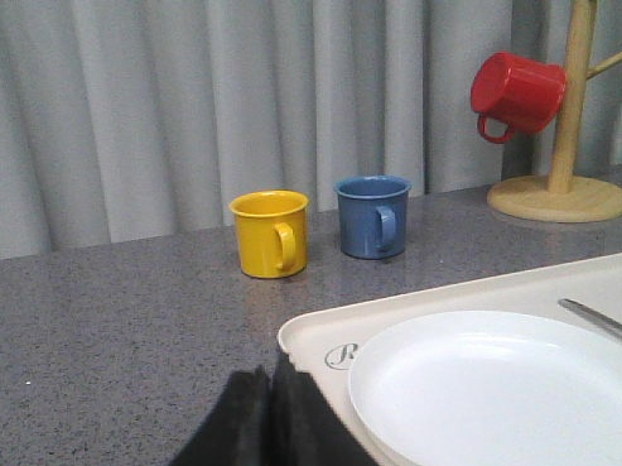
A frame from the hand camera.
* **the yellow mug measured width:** 0.070 m
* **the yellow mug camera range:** 0.586 m
